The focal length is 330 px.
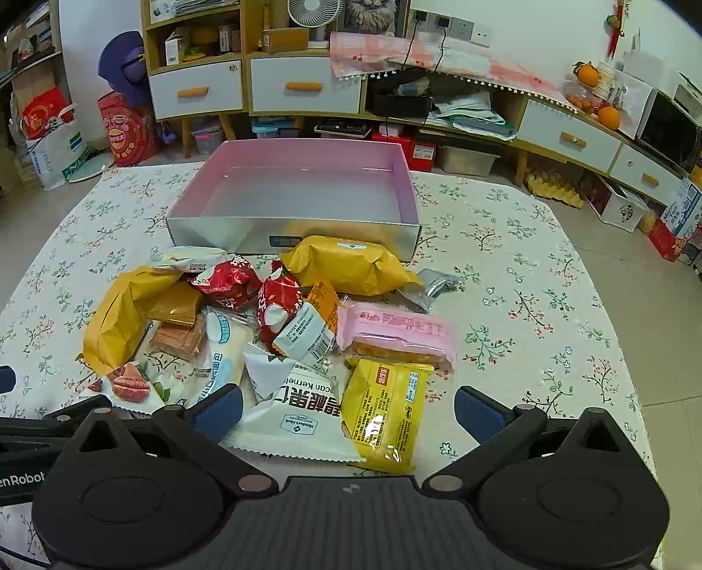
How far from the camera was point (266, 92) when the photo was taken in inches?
33.89

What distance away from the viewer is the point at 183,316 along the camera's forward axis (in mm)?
230

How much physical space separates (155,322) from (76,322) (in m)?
0.109

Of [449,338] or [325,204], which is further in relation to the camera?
[325,204]

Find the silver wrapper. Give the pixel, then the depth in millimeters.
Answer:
(434, 283), 280 millimeters

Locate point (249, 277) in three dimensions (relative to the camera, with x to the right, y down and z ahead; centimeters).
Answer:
(-7.8, -2.4, 23.7)

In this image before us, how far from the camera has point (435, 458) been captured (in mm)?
203

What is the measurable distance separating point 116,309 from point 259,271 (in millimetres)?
139

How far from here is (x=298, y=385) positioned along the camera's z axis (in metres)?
0.168

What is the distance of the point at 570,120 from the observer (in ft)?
2.658

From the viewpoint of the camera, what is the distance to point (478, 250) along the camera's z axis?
1.132ft

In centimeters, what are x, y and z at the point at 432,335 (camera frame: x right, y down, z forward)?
(5.9, 1.9, 23.7)

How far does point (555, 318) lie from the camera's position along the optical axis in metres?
0.291

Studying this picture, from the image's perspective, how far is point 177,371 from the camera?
0.231 metres

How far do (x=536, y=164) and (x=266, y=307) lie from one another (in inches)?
52.22

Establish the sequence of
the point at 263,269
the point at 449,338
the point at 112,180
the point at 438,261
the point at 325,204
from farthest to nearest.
the point at 112,180 → the point at 325,204 → the point at 438,261 → the point at 263,269 → the point at 449,338

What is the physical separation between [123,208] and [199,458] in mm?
459

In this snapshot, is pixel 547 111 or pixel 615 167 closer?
pixel 547 111
